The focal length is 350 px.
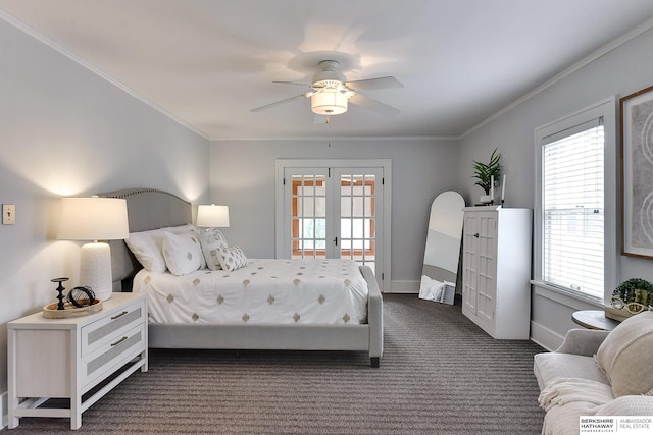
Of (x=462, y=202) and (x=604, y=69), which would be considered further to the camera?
(x=462, y=202)

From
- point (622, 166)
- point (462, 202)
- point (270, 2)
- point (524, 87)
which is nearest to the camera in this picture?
point (270, 2)

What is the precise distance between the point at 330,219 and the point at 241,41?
3.43 meters

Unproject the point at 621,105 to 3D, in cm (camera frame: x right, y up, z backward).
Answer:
(198, 75, -232)

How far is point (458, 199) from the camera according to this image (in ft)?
16.7

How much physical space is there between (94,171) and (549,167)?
3.89 meters

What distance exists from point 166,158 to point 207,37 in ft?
6.90

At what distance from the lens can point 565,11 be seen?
78.5 inches

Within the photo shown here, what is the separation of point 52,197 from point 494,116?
4463 mm

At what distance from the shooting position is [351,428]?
6.62 feet

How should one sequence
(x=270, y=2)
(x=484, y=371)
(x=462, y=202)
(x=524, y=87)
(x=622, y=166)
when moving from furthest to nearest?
1. (x=462, y=202)
2. (x=524, y=87)
3. (x=484, y=371)
4. (x=622, y=166)
5. (x=270, y=2)

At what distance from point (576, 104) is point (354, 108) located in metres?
2.06

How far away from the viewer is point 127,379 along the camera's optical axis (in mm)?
2590

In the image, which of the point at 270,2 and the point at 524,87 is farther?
the point at 524,87

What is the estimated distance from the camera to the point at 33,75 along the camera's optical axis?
2.22 m

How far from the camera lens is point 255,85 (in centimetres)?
314

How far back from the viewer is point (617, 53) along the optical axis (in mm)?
2371

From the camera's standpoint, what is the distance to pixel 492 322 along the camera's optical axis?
11.4ft

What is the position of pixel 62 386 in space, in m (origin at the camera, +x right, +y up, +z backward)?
(-1.51, -0.97, -1.98)

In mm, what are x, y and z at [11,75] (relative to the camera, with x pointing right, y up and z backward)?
(-1889, 851, -2078)

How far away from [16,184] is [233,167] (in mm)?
3395

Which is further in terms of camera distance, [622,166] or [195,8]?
[622,166]

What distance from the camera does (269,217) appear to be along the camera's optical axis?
547 centimetres
